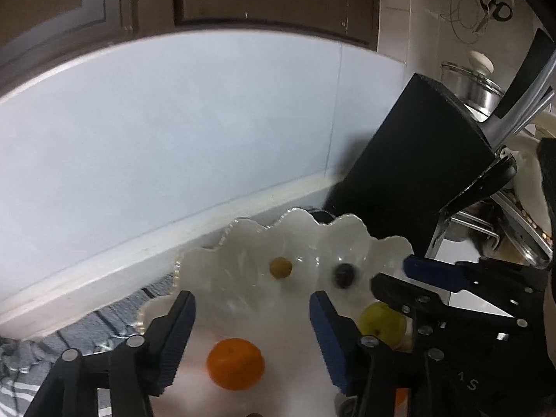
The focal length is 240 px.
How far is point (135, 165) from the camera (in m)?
0.189
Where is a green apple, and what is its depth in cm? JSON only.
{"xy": [382, 321], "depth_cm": 17.7}
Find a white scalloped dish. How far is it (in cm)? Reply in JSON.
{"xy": [239, 242], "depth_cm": 23.3}
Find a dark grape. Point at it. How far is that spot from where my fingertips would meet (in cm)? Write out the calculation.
Where the fingertips would meet: at (252, 296), depth ≈ 13.1 cm
Dark grape: at (344, 275), depth ≈ 23.3 cm
Forward = object depth - fingertip depth = 23.3 - 13.1 = 10.2 cm
Right of the fingertips ≈ 9.6 cm
Down from the fingertips ≈ 0.8 cm
Distance = √(forward² + right² + down²) = √(10.2² + 9.6² + 0.8²) = 14.0 cm
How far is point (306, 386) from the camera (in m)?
0.178
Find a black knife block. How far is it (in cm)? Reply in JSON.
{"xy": [403, 156], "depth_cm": 19.4}
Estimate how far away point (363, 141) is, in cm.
33.8
